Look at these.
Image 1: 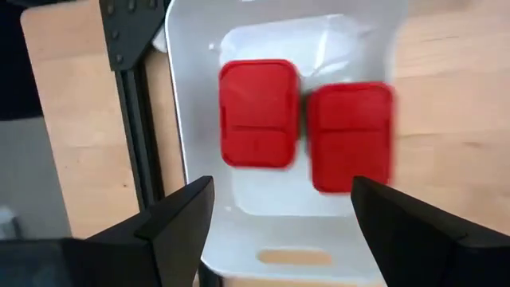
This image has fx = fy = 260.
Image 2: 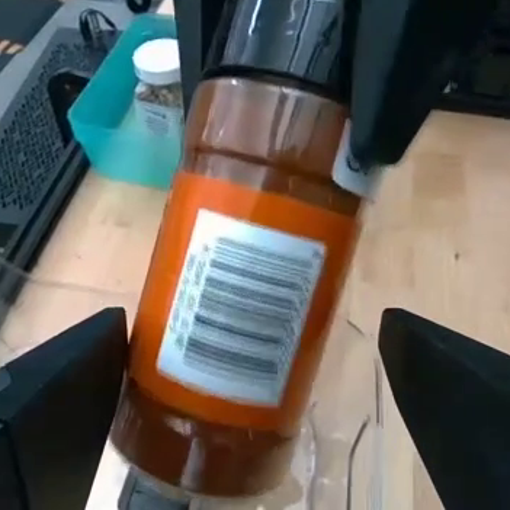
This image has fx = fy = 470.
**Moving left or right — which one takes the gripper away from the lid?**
right

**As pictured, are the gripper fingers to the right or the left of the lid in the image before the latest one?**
left

